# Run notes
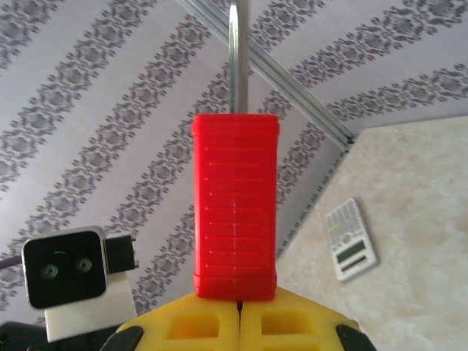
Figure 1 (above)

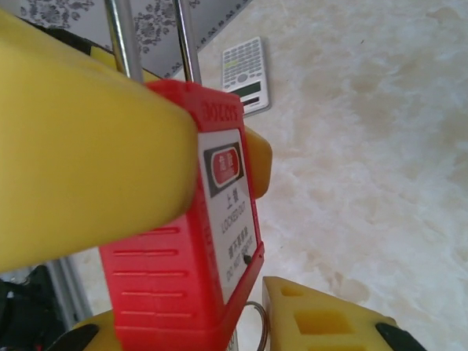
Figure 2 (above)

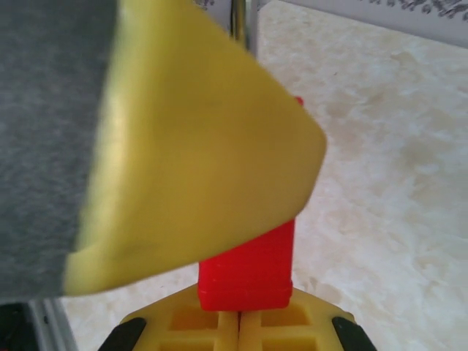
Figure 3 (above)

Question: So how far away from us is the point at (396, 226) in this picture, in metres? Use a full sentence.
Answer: Measured from the camera, the point at (396, 226) is 0.334 m away.

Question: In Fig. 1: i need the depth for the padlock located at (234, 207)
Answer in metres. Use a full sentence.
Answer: The depth at the padlock located at (234, 207) is 0.072 m.

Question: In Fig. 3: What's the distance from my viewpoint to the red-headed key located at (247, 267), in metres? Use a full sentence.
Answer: The red-headed key located at (247, 267) lies at roughly 0.059 m from the camera.

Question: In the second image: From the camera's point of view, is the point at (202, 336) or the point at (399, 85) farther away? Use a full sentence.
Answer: In terms of distance to the camera, between the point at (399, 85) and the point at (202, 336) the larger belongs to the point at (399, 85).

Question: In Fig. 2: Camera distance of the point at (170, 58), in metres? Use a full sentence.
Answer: The point at (170, 58) is at a depth of 0.706 m.

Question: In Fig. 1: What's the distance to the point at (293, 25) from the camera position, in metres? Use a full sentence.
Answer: The camera is separated from the point at (293, 25) by 0.598 m.

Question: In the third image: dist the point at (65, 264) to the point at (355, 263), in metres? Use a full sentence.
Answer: The Euclidean distance from the point at (65, 264) to the point at (355, 263) measures 0.347 m.

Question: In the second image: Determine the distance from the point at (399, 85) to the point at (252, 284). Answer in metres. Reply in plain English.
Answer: Straight-line distance, the point at (399, 85) to the point at (252, 284): 0.419 m.

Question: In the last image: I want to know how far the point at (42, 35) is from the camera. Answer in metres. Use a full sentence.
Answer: The camera sees the point at (42, 35) at a depth of 0.028 m.

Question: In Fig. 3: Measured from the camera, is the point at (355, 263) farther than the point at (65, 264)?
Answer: yes

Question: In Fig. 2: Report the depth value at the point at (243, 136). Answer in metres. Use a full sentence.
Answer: The point at (243, 136) appears at a camera distance of 0.075 m.

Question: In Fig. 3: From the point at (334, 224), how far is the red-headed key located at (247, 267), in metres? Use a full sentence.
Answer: distance from the point at (334, 224) to the red-headed key located at (247, 267) is roughly 0.326 m

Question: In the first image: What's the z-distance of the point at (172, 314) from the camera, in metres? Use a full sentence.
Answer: Judging by eye, the point at (172, 314) is 0.068 m from the camera.

